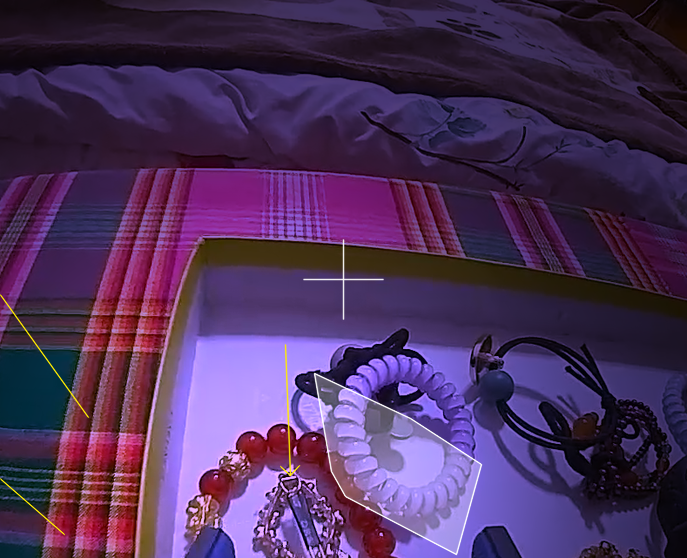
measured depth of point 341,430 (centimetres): 15
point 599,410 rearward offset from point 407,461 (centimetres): 4
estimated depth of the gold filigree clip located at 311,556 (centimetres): 14
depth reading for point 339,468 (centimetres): 16
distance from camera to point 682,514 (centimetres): 15
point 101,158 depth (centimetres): 53
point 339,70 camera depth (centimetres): 60
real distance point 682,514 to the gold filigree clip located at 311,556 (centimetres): 13
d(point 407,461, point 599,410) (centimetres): 10
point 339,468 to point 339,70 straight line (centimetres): 54
